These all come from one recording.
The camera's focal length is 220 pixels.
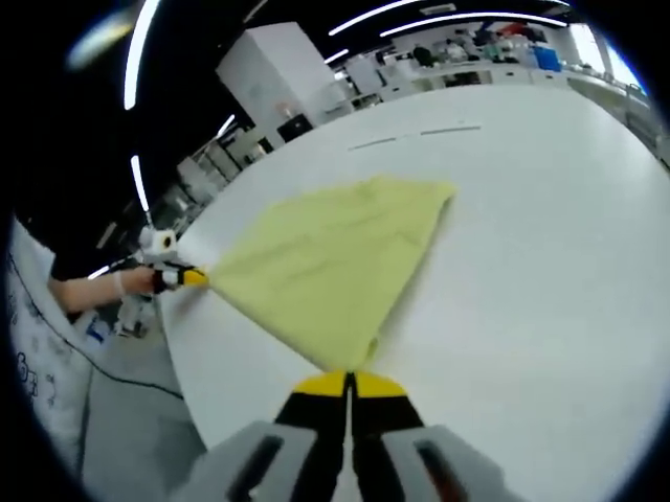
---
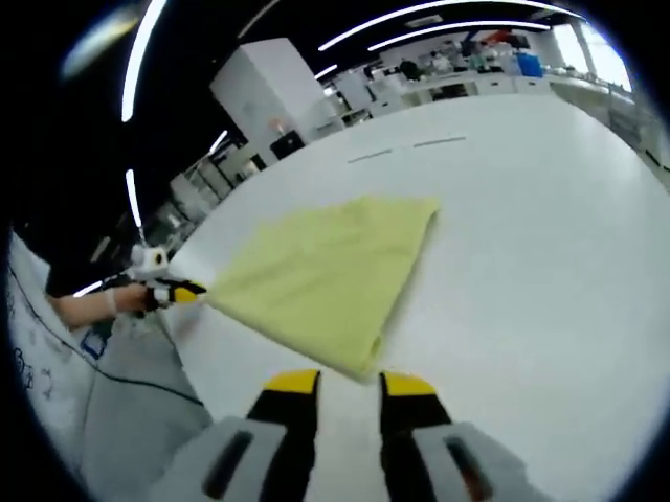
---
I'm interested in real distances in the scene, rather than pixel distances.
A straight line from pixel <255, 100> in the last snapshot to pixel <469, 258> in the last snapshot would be 326.6 centimeters long.
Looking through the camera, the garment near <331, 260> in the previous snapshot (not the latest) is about 20.2 centimeters away.
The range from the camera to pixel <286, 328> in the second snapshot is 21.5 centimeters.
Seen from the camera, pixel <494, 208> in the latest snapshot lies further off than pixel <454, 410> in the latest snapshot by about 8.6 centimeters.
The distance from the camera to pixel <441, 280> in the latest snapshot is 16.9 centimeters.
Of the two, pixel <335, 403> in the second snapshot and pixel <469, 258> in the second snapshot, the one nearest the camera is pixel <335, 403> in the second snapshot.
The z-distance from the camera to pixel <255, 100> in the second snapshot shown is 211.9 centimeters.
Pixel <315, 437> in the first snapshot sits 5.4 centimeters from the camera.
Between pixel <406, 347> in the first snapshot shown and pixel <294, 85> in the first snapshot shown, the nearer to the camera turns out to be pixel <406, 347> in the first snapshot shown.
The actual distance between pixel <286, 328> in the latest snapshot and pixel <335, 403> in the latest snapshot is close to 9.9 centimeters.
